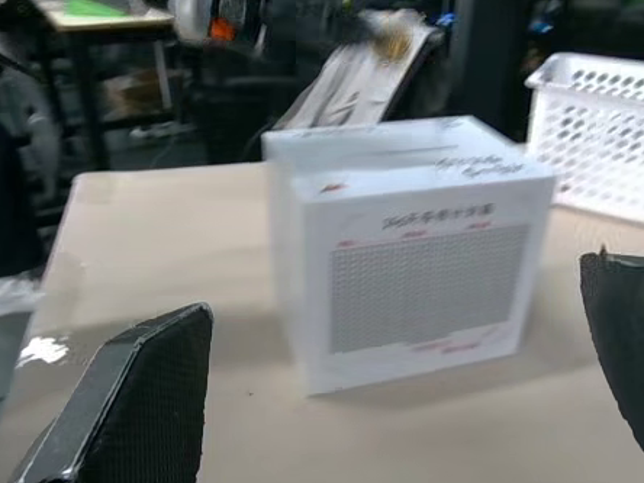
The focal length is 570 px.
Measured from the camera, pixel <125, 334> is 0.08 metres away.
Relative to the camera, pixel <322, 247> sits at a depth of 0.33 metres.
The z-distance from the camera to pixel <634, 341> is 0.08 metres.
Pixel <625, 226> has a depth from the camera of 0.59 metres.
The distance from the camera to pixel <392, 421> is 0.38 metres.
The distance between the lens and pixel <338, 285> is 0.34 metres.
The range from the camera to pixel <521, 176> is 0.35 metres.
